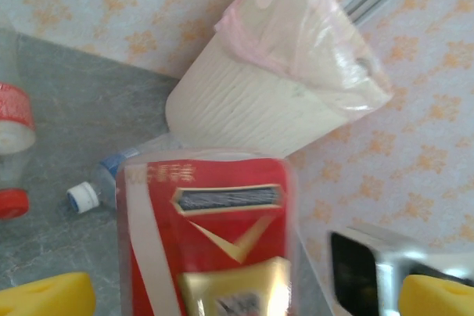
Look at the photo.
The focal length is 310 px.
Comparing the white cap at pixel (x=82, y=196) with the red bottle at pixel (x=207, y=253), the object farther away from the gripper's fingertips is the white cap.
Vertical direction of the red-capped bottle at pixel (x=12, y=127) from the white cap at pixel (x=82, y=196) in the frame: up
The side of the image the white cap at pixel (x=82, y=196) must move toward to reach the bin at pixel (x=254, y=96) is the right.
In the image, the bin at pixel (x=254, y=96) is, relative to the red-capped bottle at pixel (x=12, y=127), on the right.
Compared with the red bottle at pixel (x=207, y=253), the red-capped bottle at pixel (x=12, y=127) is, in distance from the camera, farther.
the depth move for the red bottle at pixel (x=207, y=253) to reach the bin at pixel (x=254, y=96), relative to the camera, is farther
